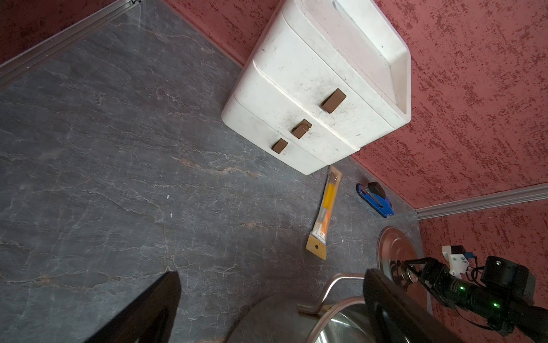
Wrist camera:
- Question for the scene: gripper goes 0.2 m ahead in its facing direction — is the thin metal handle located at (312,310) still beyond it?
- no
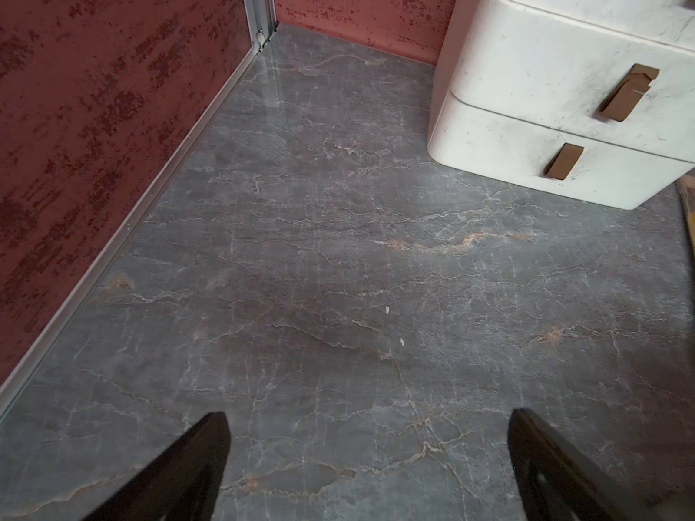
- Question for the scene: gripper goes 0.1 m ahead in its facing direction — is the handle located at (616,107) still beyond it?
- yes
